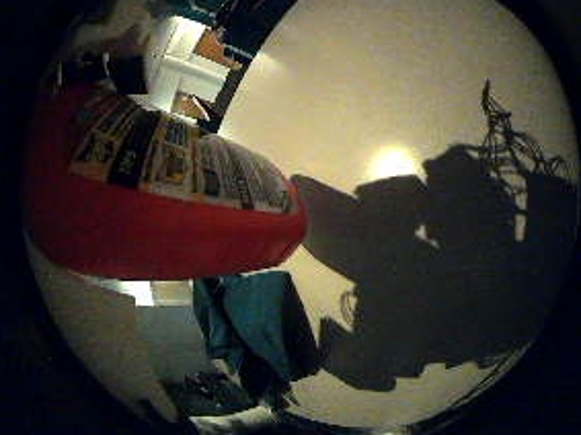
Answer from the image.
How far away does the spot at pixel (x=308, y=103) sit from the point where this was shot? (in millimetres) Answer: Approximately 147 millimetres.
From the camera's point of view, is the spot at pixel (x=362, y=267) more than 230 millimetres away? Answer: Nope.
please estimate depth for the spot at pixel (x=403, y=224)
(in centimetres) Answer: It's about 8.4 centimetres away.
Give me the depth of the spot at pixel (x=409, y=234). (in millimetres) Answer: Somewhere near 81 millimetres.
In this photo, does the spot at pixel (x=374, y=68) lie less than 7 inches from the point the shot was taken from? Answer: Yep.
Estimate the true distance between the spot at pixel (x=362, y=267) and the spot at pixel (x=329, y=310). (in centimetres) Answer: It's about 5.3 centimetres.
